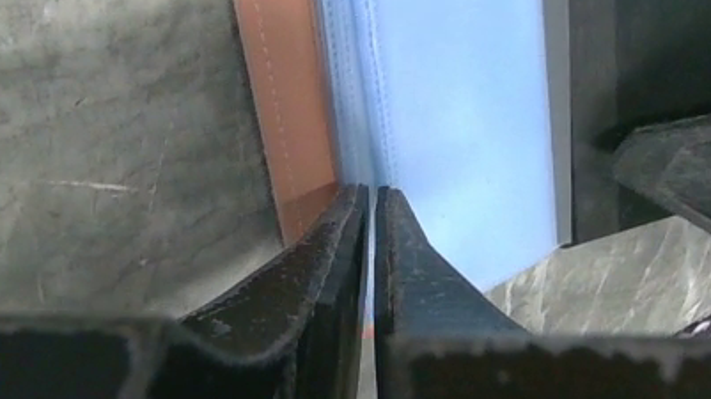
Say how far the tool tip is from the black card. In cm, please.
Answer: 7.2 cm
